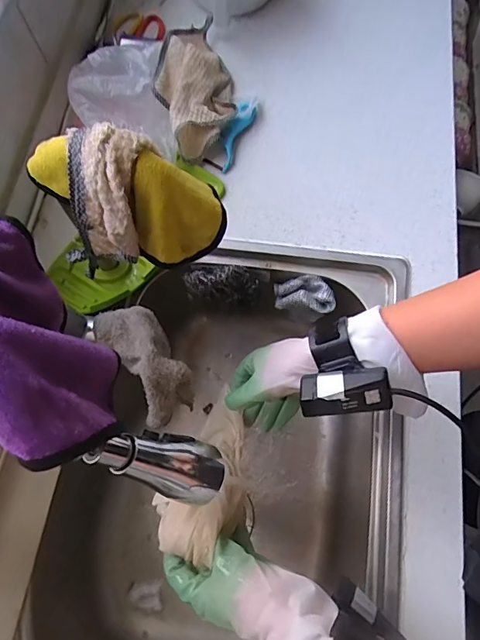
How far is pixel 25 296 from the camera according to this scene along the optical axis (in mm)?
278

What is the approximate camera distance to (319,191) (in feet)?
1.984

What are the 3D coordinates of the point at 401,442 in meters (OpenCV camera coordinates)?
(0.183, 0.139, 0.491)

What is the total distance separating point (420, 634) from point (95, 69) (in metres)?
0.756

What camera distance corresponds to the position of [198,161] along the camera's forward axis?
61.8 centimetres

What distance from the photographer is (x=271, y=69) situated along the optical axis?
69.5 centimetres

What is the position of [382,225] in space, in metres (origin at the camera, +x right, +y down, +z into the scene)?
(0.193, -0.129, 0.588)

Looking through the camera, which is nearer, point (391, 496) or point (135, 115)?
point (391, 496)

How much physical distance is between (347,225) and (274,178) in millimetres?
126

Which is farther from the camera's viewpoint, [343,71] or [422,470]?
[343,71]

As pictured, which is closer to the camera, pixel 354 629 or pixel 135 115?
pixel 354 629

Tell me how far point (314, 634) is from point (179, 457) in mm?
154

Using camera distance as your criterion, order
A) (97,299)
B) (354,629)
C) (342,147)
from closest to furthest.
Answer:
(354,629) < (97,299) < (342,147)

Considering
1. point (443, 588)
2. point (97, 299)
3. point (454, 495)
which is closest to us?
point (443, 588)

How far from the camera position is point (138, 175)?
12.90 inches

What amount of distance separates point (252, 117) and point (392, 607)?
2.064ft

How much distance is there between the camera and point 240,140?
0.638 m

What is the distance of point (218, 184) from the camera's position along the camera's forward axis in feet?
1.994

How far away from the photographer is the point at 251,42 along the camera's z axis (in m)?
0.687

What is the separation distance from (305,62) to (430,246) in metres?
0.367

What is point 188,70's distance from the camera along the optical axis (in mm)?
593

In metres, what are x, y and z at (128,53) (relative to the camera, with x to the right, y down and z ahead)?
(-0.154, -0.367, 0.597)

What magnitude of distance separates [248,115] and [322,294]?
0.289 m
